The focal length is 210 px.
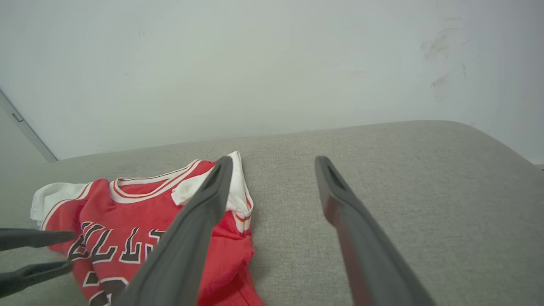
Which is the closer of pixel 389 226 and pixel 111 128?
pixel 389 226

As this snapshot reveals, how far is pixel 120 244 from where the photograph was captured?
22.5cm

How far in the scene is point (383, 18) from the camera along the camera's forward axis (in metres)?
0.463

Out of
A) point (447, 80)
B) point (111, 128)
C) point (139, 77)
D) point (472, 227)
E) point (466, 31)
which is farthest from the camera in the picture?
point (111, 128)

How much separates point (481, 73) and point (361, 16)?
345 mm

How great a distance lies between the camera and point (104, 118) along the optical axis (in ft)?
2.249

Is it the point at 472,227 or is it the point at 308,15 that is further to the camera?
the point at 308,15

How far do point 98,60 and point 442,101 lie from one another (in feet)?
3.194

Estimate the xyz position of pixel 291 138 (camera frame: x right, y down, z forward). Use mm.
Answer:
(41, -25, 417)

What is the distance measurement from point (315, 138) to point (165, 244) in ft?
1.194

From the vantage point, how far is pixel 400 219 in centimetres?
22.3

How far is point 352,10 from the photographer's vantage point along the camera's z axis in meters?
0.463

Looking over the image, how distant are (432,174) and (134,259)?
1.225ft

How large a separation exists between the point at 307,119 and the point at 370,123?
0.589 feet

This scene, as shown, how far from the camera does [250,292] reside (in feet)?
0.562

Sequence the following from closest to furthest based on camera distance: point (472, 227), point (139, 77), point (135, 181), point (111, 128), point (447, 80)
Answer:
1. point (472, 227)
2. point (135, 181)
3. point (447, 80)
4. point (139, 77)
5. point (111, 128)

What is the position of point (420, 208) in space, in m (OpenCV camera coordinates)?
(0.170, 0.066, 0.231)

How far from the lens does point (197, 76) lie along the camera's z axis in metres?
0.577

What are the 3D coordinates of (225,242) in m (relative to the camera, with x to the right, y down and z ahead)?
(-0.044, 0.088, 0.197)

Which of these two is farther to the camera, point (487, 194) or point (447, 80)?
point (447, 80)

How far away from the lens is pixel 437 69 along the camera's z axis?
0.505 m

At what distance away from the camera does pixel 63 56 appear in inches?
23.07

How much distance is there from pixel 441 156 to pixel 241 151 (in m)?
0.328
